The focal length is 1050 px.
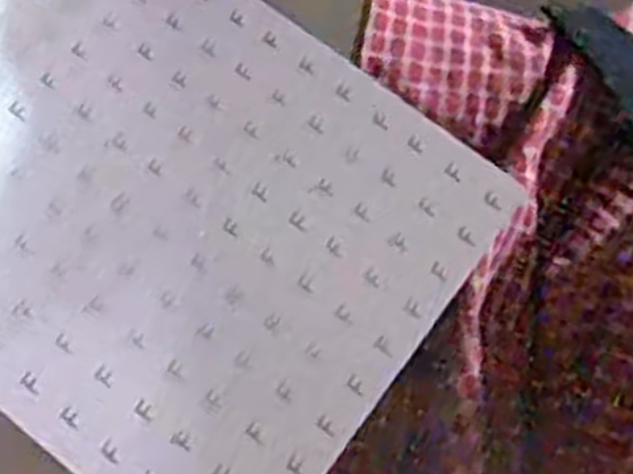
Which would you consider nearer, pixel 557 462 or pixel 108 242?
pixel 108 242

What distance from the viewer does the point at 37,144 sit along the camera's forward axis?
24.9cm

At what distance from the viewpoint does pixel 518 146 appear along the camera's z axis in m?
0.423

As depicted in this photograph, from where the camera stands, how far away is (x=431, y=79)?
0.437 metres

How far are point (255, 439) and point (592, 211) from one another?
0.203 m

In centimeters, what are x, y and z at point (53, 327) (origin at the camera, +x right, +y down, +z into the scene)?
(-6.1, 2.1, 23.8)

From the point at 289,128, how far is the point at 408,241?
0.041m

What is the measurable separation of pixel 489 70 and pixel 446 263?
0.196 meters

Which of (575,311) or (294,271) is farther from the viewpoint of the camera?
(575,311)

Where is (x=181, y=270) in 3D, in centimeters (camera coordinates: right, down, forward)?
(-3.3, 0.8, 25.2)

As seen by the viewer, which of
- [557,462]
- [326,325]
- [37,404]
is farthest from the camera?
[557,462]

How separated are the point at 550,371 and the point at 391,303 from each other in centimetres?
13.6

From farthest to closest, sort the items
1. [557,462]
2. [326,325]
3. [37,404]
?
1. [557,462]
2. [326,325]
3. [37,404]

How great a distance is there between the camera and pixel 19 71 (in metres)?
0.250

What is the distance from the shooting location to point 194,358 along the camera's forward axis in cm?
24.6

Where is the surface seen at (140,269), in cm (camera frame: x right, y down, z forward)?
(-4.2, 0.8, 24.9)

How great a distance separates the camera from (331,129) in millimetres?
269

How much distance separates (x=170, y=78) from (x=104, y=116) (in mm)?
20

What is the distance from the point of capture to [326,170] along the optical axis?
26.6 centimetres

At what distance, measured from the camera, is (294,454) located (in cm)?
24.5

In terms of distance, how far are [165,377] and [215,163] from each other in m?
0.055

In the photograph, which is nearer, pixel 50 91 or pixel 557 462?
pixel 50 91

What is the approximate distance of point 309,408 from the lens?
24.8 centimetres
